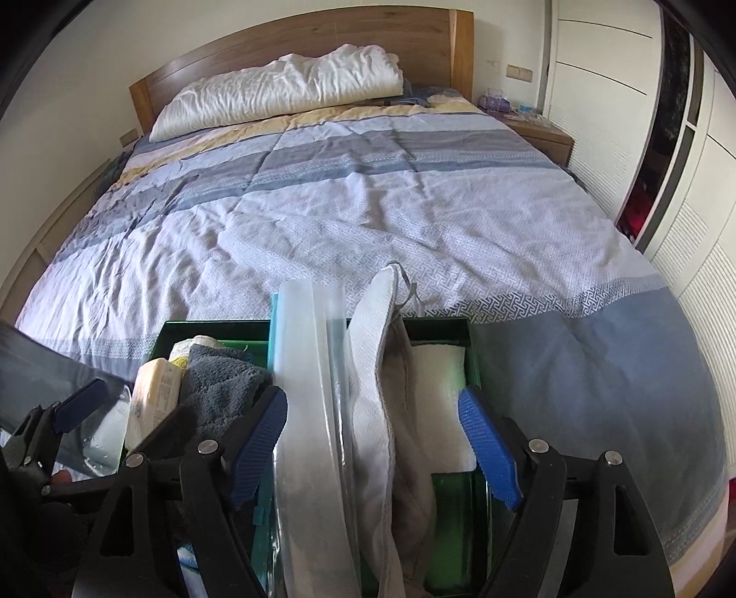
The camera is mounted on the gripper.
The real-world distance between the spot at pixel 426,305 and the bin at 469,350 is approximately 0.072 metres.
From the viewpoint, the bin at 469,350 is farther than the spot at pixel 283,499 by approximately 0.071 metres.
Of the pair the spot at pixel 387,219 and the spot at pixel 426,305, the one farther out is the spot at pixel 387,219.
Comparing the spot at pixel 539,466 with the spot at pixel 566,393, the nearer to the camera is the spot at pixel 539,466.
From the camera's viewpoint, the closer of the spot at pixel 209,228 and the spot at pixel 250,348 is the spot at pixel 250,348.
